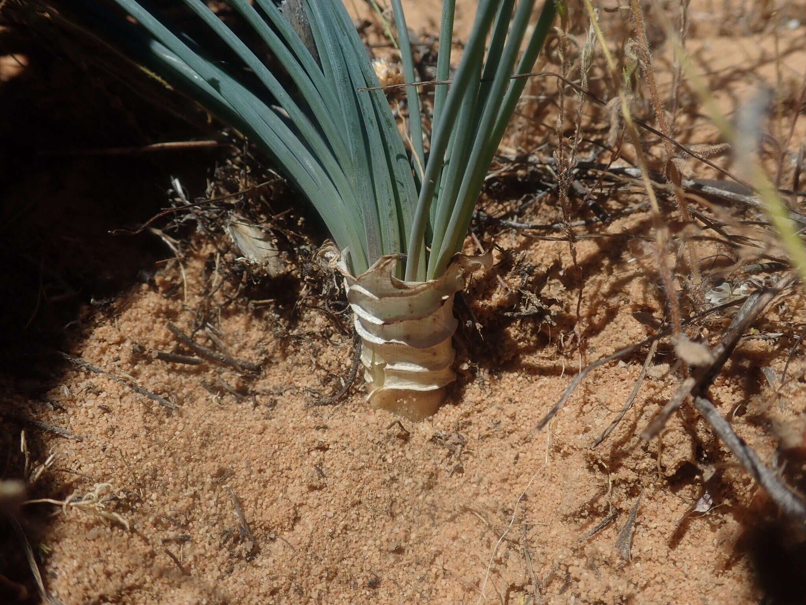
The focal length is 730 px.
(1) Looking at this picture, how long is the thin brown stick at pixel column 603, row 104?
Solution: 7.3 centimeters
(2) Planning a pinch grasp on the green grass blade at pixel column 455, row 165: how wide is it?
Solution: 0.4 centimeters
